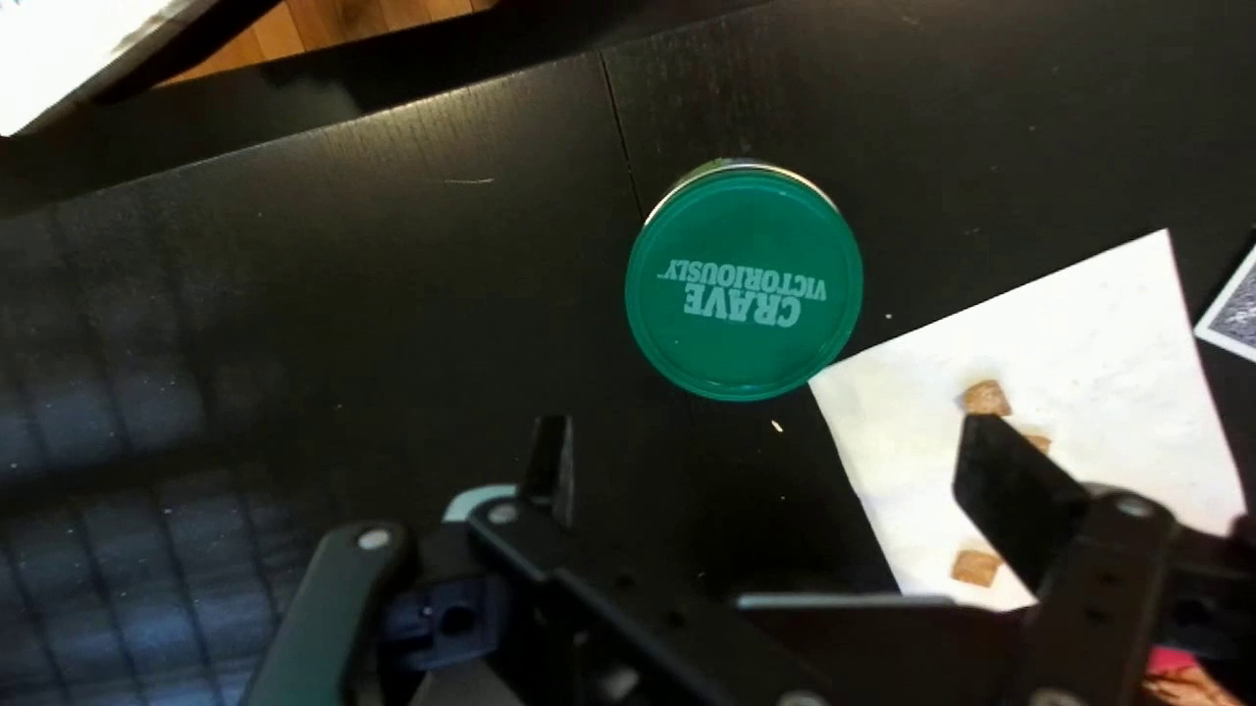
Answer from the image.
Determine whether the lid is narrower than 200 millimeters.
yes
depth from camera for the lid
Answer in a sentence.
That's 269 millimeters.
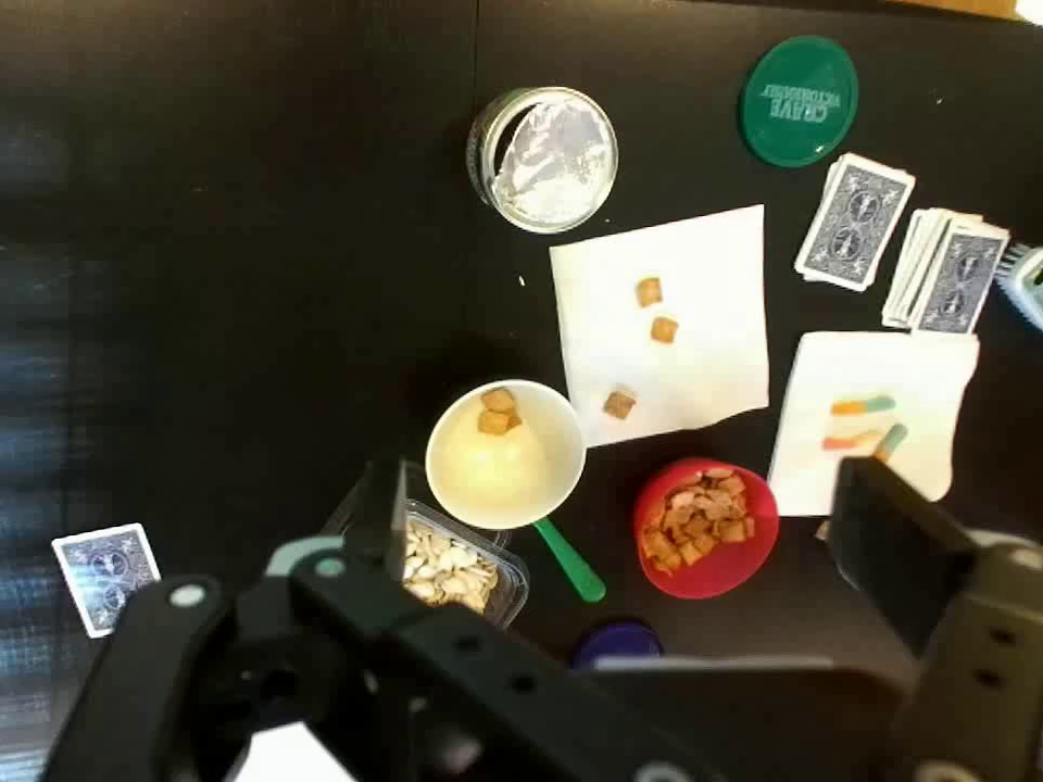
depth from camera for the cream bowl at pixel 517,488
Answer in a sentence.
That's 608 millimeters.
